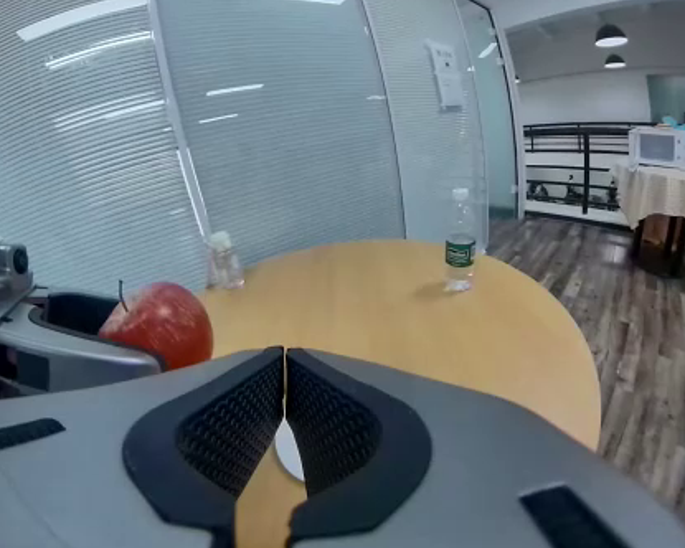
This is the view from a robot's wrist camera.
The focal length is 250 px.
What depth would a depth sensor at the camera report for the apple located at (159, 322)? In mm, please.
118 millimeters
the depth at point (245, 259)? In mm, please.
1001 millimeters
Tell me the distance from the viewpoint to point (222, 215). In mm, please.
879 millimeters
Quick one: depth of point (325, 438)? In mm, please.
86 millimeters
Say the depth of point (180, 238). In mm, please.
813 millimeters
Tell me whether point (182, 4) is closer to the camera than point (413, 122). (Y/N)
Y
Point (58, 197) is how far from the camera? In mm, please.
489 millimeters
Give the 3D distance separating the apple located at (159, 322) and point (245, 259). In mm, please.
938 millimeters
